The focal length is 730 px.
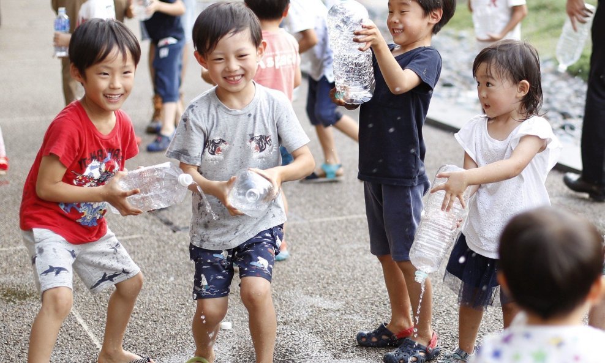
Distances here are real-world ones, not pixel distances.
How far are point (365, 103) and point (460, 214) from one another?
0.73 metres

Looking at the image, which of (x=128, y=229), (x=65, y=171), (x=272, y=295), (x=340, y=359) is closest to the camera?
(x=65, y=171)

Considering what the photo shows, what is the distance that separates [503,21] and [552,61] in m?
5.72

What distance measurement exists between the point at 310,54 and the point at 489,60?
3.01 meters

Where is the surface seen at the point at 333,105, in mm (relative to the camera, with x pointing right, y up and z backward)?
(262, 643, -6172)

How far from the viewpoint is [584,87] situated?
10.4 m

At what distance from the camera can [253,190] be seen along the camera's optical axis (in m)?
3.04

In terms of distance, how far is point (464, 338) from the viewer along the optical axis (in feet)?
10.8

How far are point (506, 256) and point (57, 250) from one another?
1.89 metres

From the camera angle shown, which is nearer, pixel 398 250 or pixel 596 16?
pixel 398 250

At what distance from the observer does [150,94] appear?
960 centimetres

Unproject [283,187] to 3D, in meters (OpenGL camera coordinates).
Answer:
(-0.17, -0.05, -6.32)

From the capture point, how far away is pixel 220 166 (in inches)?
124

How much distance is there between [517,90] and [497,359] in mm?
1614

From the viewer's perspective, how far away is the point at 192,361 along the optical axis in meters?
3.29

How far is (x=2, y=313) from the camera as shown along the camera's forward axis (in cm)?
382

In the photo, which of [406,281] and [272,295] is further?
[272,295]

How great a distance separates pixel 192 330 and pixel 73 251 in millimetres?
638

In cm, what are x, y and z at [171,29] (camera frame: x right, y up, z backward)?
(-131, 152, -725)

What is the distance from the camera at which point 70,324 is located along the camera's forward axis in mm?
3750

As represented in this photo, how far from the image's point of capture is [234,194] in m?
3.06

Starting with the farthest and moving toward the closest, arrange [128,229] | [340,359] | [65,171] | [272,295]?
[128,229] > [272,295] > [340,359] > [65,171]
